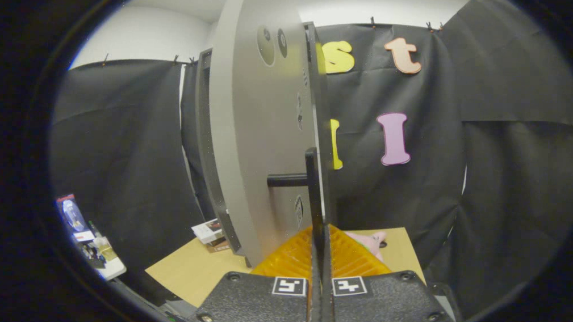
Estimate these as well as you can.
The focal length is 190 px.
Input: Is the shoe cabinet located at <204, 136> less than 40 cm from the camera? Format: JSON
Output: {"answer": false}
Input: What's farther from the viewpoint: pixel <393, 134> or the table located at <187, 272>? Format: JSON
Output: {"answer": "pixel <393, 134>"}
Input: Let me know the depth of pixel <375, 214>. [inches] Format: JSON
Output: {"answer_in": 36.9}
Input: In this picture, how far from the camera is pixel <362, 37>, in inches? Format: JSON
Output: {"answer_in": 30.0}
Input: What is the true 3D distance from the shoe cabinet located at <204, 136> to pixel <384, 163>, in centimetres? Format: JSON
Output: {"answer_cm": 83.1}
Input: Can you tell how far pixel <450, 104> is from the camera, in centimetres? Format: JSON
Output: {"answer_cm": 65.3}
